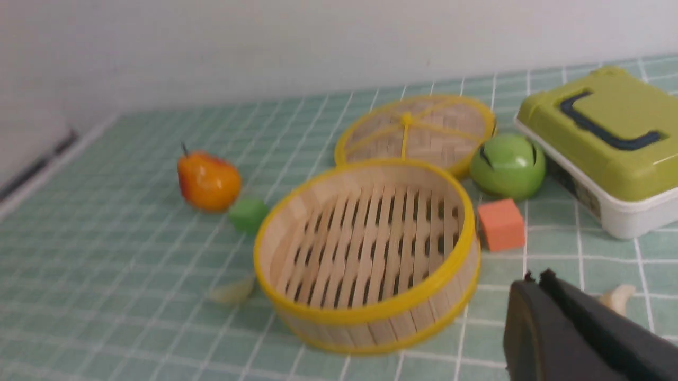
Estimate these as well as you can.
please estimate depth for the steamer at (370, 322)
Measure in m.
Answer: 0.400 metres
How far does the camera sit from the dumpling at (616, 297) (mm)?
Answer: 388 millimetres
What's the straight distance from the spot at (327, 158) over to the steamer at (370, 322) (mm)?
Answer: 357 millimetres
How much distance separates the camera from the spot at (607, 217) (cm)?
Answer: 44.1 centimetres
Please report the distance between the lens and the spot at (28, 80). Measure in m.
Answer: 1.162 metres
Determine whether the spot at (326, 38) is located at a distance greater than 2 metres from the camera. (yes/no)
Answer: no
